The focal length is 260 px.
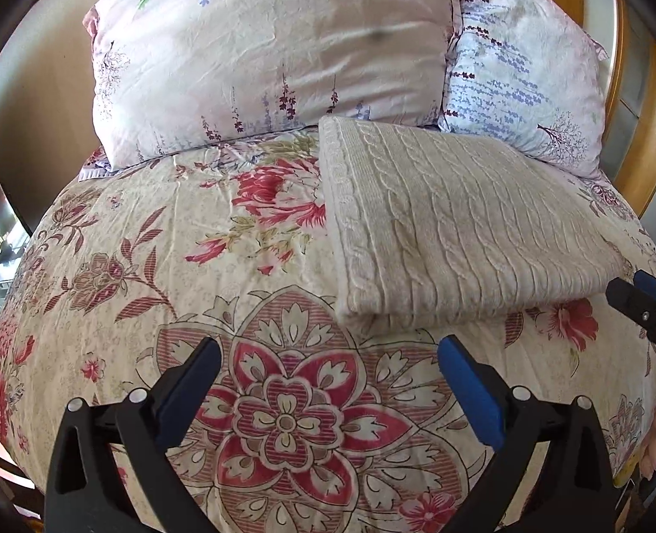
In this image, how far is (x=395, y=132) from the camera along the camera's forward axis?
19.0 centimetres

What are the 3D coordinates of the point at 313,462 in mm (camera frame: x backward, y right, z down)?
(-99, -7, 93)

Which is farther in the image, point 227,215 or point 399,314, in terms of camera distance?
point 227,215

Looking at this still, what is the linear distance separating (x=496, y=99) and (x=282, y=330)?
39.9 centimetres

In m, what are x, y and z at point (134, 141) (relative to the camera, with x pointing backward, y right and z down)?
(-0.257, -0.263, -0.170)

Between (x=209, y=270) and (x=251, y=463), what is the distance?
0.13 metres

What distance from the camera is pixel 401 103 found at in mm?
287

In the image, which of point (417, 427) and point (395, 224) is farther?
point (395, 224)

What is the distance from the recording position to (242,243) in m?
0.18

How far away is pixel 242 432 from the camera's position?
0.11 m

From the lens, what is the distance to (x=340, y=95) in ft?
0.89

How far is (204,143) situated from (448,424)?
1.240 feet

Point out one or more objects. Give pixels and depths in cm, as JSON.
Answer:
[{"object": "floral bedspread", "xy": [168, 287], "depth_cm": 16.5}]

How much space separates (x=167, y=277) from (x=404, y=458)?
0.19 m

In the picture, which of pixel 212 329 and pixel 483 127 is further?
pixel 483 127

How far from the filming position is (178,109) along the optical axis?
23.6 centimetres

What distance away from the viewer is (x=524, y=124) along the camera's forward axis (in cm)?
26.9

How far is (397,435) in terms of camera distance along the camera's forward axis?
0.344ft
